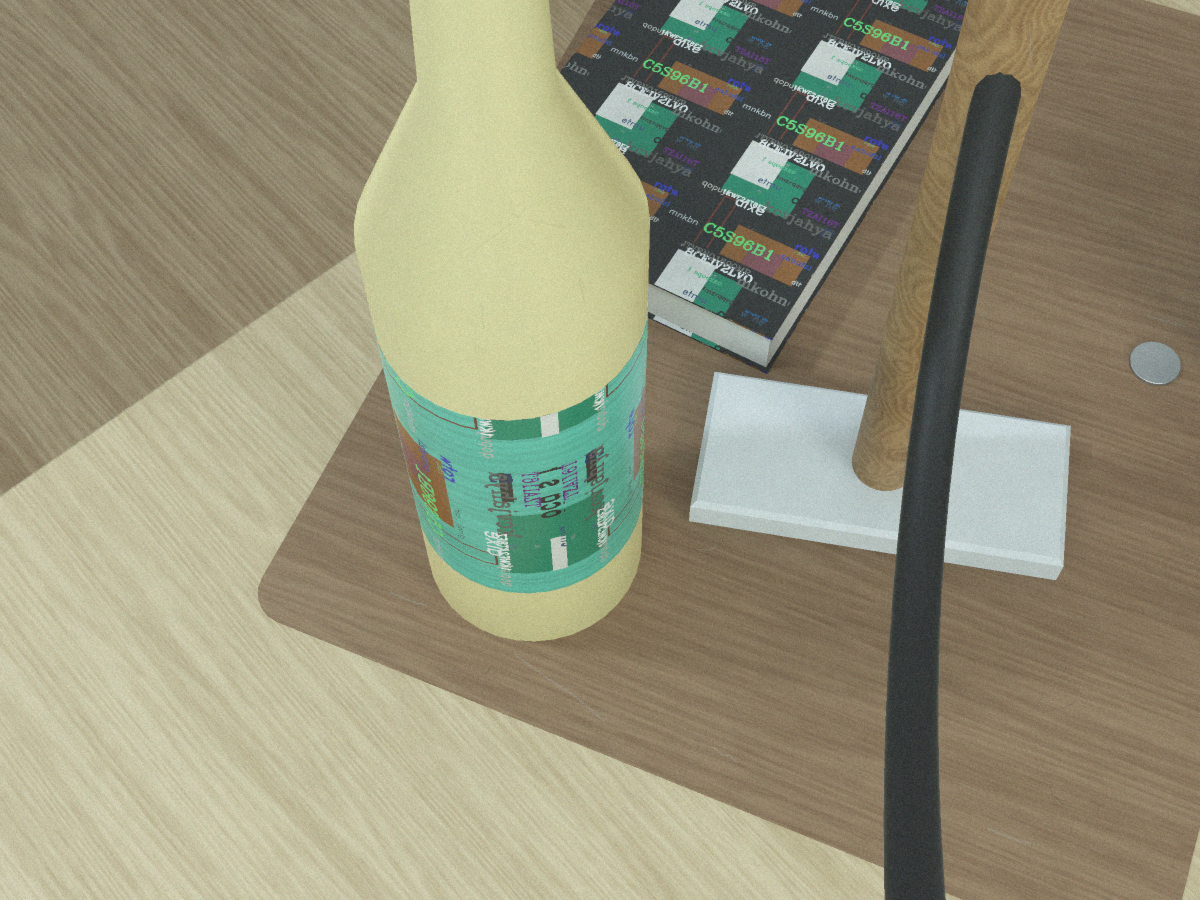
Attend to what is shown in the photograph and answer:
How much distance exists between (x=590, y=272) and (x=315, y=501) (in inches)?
8.89

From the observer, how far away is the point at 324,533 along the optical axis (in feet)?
1.911

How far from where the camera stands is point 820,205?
0.622 metres

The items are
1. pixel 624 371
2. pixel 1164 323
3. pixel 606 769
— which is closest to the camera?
pixel 624 371

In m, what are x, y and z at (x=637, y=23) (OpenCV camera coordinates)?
(0.015, -0.175, 0.669)

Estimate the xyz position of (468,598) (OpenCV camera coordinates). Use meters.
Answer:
(-0.044, 0.050, 0.545)

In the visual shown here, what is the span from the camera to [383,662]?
558mm

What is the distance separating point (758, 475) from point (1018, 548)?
0.093m

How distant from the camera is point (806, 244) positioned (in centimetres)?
61.3

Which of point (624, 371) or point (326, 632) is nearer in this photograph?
point (624, 371)

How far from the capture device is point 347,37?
1.673 m

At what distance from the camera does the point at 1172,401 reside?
23.84 inches

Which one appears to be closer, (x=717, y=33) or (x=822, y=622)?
(x=822, y=622)

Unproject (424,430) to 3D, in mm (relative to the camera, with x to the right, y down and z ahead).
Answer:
(-49, -5, 452)

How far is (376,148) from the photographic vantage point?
160.1 centimetres

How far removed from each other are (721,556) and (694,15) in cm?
23.7

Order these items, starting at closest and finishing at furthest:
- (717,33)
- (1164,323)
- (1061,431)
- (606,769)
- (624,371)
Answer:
(624,371)
(606,769)
(1061,431)
(1164,323)
(717,33)

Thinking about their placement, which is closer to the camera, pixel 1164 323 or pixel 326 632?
pixel 326 632

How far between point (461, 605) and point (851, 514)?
139 millimetres

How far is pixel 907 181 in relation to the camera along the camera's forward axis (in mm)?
658

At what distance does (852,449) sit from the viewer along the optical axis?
58.0cm

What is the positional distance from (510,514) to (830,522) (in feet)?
0.453
